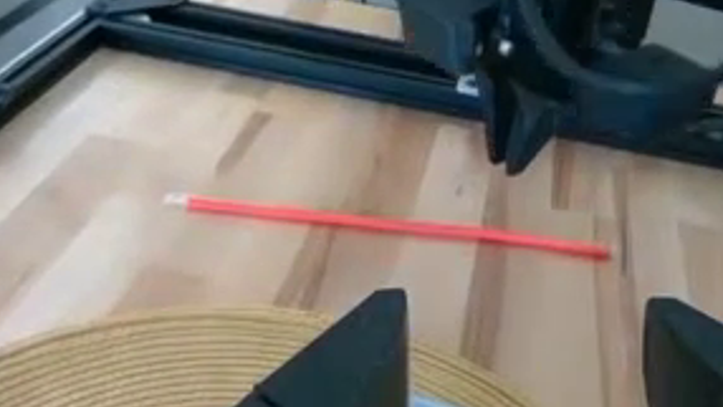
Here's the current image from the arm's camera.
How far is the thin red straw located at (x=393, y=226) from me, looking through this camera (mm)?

I'd say 500 millimeters.

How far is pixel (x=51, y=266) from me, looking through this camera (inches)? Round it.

The depth is 18 inches.

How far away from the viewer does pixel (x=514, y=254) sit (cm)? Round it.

Maybe 49 centimeters.

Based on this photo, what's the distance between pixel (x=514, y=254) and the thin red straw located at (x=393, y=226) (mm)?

75 millimeters

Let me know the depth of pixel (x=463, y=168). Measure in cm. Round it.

That's 56 centimeters.

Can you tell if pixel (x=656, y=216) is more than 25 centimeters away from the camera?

Yes

